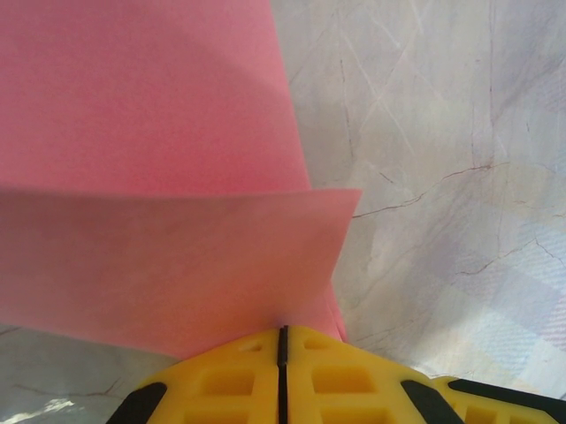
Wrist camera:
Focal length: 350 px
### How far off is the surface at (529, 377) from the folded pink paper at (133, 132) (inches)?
about 14.9 in

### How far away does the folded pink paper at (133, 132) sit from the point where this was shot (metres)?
about 0.054 m

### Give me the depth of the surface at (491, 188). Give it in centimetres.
about 12.7 cm

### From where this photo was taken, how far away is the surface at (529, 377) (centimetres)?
about 30.0 cm

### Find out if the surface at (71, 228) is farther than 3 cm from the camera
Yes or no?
yes

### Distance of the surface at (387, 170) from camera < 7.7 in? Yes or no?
yes

